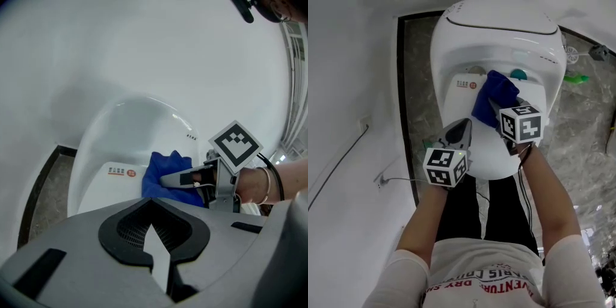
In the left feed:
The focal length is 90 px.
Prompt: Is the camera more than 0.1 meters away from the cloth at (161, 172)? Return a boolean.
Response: True

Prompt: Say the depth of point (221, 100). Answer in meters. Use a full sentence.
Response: Measured from the camera, point (221, 100) is 0.549 meters away.

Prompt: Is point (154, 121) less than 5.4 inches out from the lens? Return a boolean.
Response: False

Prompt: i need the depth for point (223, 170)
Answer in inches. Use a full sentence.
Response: Point (223, 170) has a depth from the camera of 4.3 inches.

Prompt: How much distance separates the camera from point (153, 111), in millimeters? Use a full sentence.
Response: Seen from the camera, point (153, 111) lies at a depth of 231 millimeters.

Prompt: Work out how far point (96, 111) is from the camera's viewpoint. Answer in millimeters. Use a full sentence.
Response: In camera coordinates, point (96, 111) has a depth of 425 millimeters.

